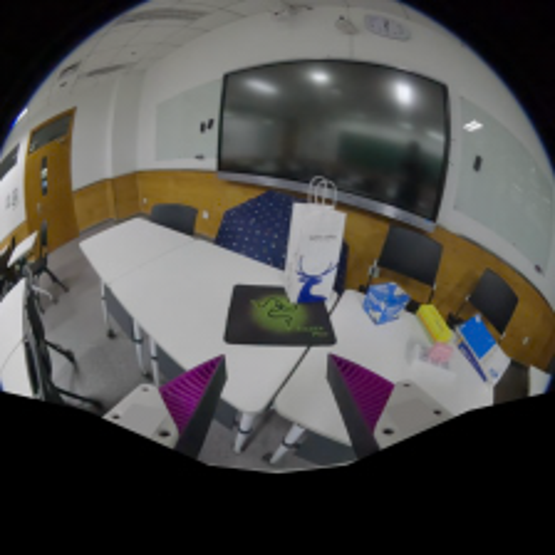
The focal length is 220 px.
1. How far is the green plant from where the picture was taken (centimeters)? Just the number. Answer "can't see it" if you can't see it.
can't see it
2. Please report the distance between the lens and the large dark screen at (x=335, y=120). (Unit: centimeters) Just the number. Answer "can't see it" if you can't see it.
116.6
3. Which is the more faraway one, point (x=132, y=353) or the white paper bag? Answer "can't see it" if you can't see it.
point (x=132, y=353)
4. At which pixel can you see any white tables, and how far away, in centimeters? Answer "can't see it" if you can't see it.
(x=174, y=293), 65.3 cm
